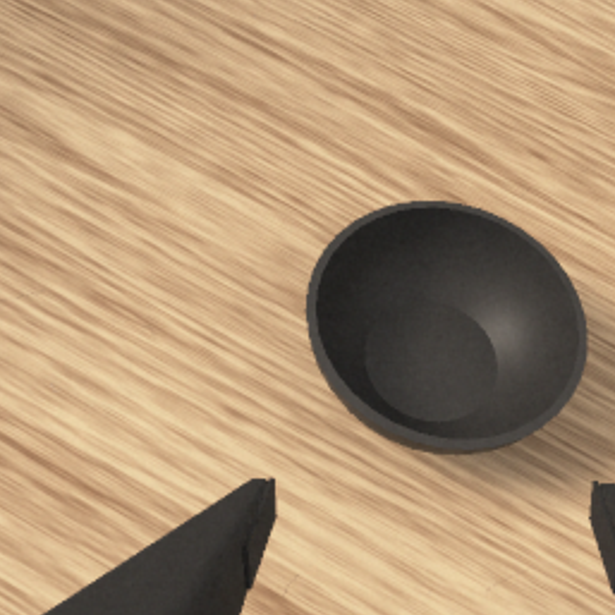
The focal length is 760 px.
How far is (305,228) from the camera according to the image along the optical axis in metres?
0.290

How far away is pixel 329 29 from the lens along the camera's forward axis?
1.148 feet

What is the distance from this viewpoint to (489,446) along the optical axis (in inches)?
8.30

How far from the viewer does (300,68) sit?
335mm

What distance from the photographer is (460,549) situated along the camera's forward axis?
0.230 m
